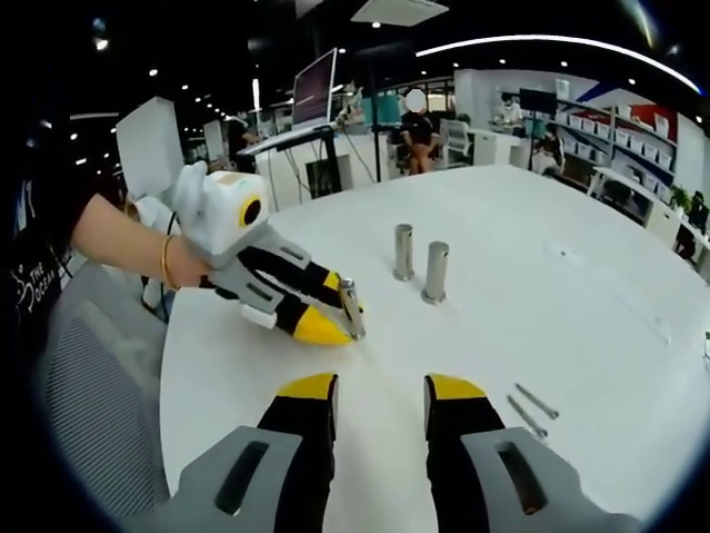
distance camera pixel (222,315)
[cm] 26.3 cm
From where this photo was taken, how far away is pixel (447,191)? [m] 0.518 m
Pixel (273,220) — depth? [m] 0.484 m
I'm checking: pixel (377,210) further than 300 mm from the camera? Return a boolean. true
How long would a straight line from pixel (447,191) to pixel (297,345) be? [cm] 48.3 cm
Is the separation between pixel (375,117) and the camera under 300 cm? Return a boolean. true
